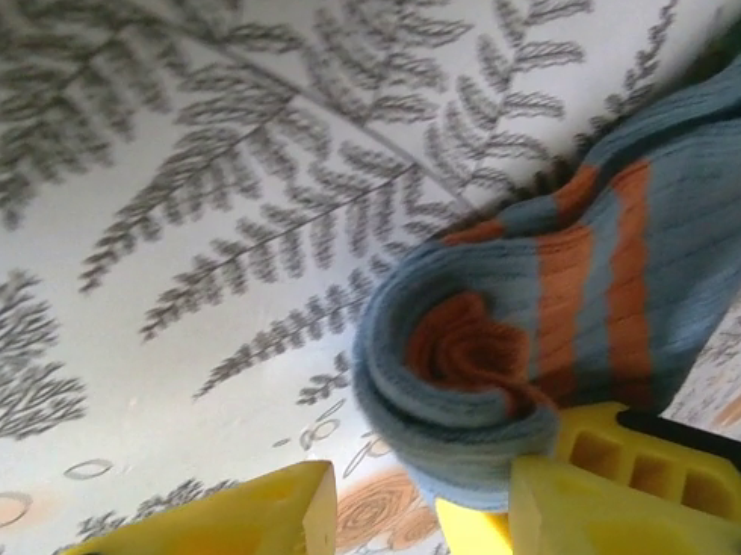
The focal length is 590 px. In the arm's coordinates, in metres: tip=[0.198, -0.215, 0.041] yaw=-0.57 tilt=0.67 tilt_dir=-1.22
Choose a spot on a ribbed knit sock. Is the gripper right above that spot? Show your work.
Ribbed knit sock: at (587, 294)
Spot straight below the gripper: (388, 432)
Error right in the picture: about 0.049 m
Error up in the picture: about 0.002 m
Picture right, in the arm's axes = (cos(yaw), sin(yaw)) = (cos(-0.57), sin(-0.57)) = (0.842, -0.540)
Picture up, in the arm's axes = (-sin(yaw), cos(yaw)) = (0.540, 0.842)
Move = error right * picture right + error up * picture up = 0.049 * (0.842, -0.540) + 0.002 * (0.540, 0.842) = (0.042, -0.025) m
New position = tip + move = (0.198, -0.215) + (0.042, -0.025) = (0.240, -0.240) m
Distance to move = sqrt(0.042^2 + (-0.025)^2) = 0.049 m
Lined up (within 0.02 m)? 0.049 >= 0.02, so no
